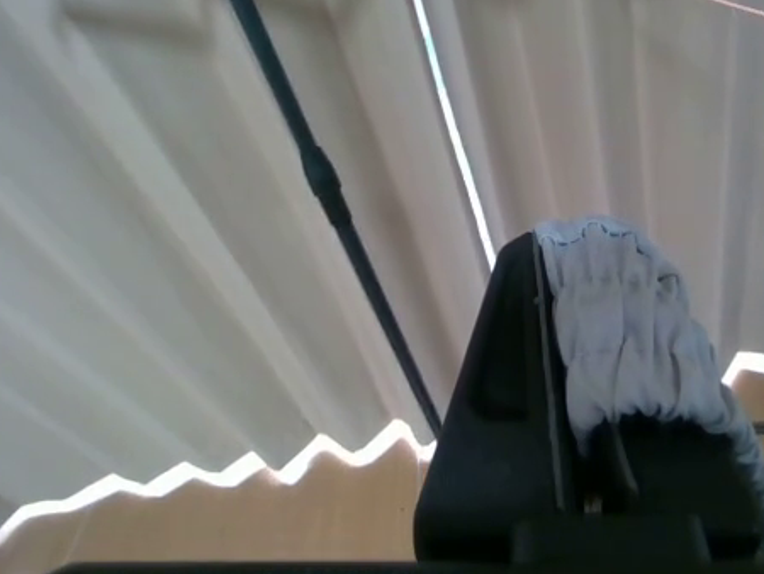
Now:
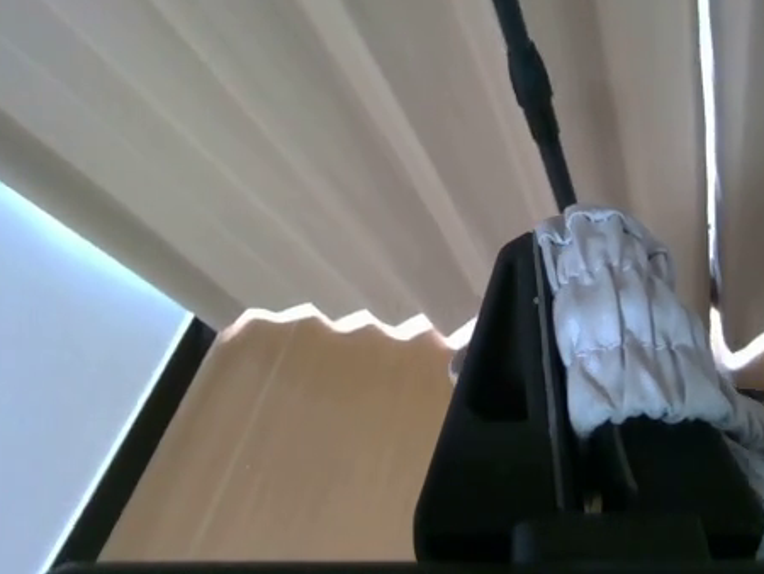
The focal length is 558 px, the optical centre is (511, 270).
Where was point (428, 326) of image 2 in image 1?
[259, 465]
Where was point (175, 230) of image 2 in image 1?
out of view
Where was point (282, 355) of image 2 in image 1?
[77, 546]
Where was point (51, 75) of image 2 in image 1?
out of view
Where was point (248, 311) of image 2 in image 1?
[22, 510]
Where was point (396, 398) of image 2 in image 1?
[229, 552]
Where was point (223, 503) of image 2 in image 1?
out of view
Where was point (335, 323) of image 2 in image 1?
[146, 488]
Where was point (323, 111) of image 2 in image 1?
[127, 245]
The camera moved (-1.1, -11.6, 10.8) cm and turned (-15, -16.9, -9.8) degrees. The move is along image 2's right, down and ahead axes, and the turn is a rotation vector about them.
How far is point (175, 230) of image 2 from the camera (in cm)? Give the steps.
Match in image 1: out of view, so can't triangulate
Depth ≈ 123.6 cm
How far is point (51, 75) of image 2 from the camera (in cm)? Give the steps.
Match in image 1: out of view, so can't triangulate
Depth ≈ 88.4 cm
